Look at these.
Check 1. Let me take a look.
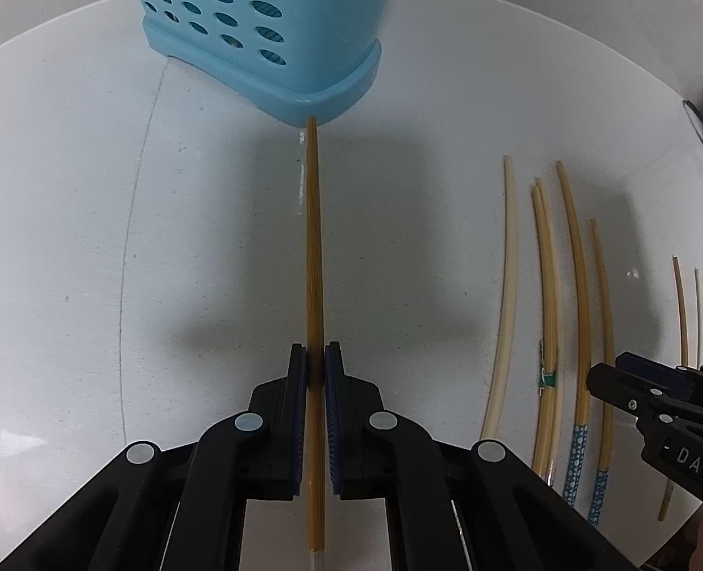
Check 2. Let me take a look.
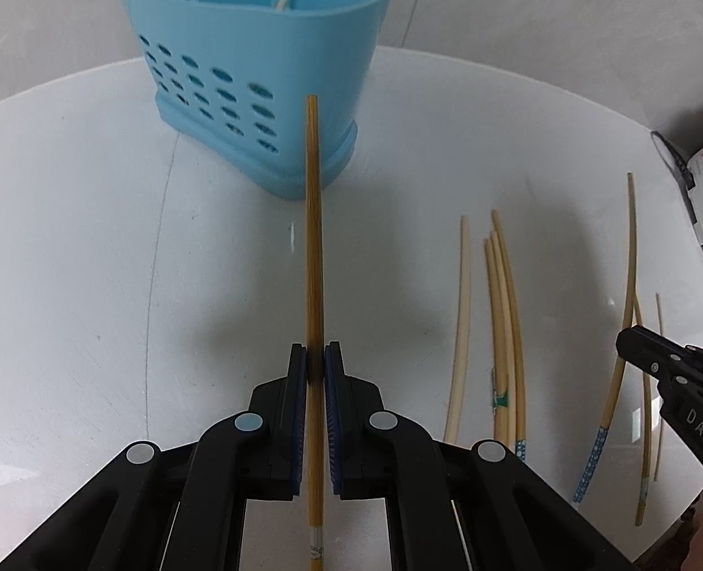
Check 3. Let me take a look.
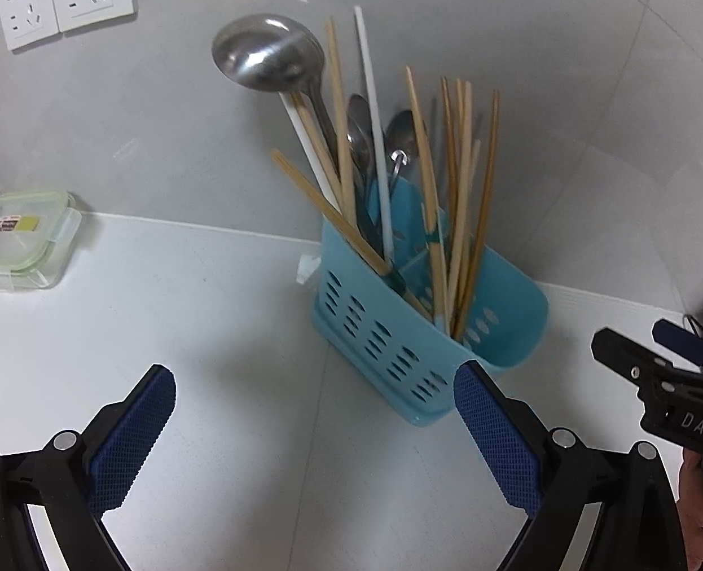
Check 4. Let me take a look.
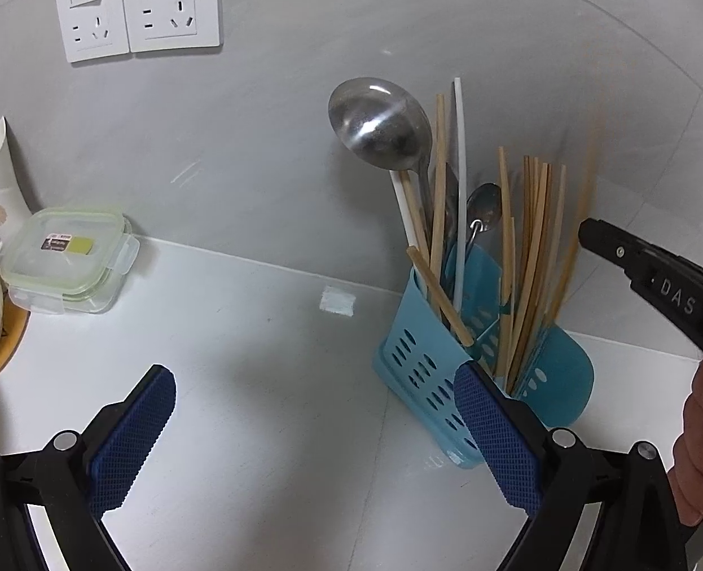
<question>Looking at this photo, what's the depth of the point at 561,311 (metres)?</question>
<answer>0.372</answer>
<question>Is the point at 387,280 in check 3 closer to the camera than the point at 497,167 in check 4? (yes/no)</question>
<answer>Yes</answer>
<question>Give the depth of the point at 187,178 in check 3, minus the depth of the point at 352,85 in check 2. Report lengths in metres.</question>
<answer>0.154</answer>
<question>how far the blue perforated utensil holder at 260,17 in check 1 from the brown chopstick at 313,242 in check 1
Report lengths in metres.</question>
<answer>0.100</answer>
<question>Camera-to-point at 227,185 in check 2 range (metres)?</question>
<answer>0.216</answer>
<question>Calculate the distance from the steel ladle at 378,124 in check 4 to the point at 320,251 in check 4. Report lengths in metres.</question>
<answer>0.206</answer>
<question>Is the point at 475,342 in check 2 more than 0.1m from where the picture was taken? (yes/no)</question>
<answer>Yes</answer>
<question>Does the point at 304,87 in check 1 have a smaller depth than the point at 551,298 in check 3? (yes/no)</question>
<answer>Yes</answer>
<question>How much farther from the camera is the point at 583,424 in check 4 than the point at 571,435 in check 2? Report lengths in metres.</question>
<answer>0.117</answer>
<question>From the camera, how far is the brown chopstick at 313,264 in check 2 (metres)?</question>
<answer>0.139</answer>
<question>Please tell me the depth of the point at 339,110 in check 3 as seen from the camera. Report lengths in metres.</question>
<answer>0.183</answer>
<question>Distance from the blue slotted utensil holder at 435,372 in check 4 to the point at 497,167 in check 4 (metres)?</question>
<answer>0.168</answer>
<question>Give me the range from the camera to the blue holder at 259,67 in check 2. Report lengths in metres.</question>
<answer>0.125</answer>
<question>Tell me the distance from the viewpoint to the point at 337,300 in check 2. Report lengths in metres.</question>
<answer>0.206</answer>
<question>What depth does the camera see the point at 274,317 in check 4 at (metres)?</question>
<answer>0.355</answer>
